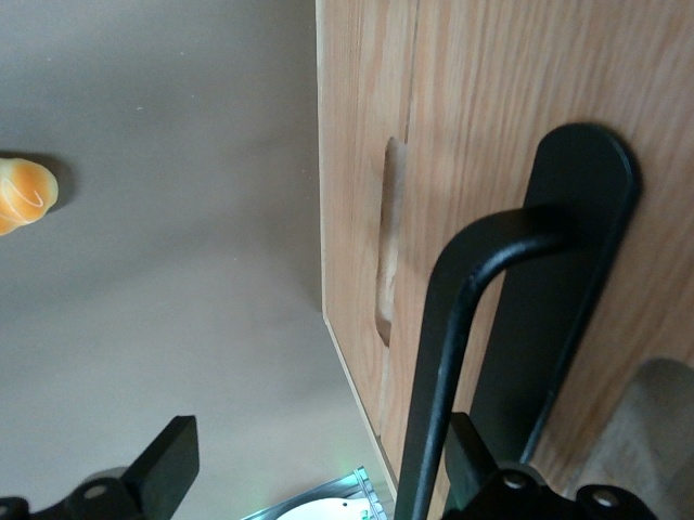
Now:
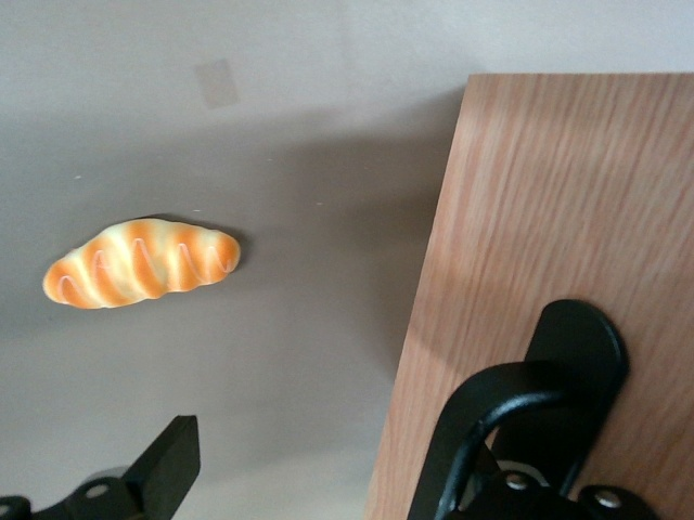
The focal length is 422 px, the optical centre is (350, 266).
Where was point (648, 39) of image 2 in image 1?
out of view
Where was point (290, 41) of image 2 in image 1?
out of view
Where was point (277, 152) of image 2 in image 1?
[53, 46]
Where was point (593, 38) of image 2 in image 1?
out of view
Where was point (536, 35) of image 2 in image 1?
out of view
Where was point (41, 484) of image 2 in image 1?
out of view
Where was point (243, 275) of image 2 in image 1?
[79, 207]
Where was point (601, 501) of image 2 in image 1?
on the gripper
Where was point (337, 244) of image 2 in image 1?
[180, 154]
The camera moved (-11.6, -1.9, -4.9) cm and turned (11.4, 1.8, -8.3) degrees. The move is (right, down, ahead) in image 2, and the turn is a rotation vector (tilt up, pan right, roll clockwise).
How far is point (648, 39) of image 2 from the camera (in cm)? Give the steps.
Match in image 1: out of view, so can't triangulate
Depth by eye ≈ 36.7 cm
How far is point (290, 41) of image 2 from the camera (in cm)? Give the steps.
Match in image 1: out of view, so can't triangulate
Depth by eye ≈ 29.6 cm
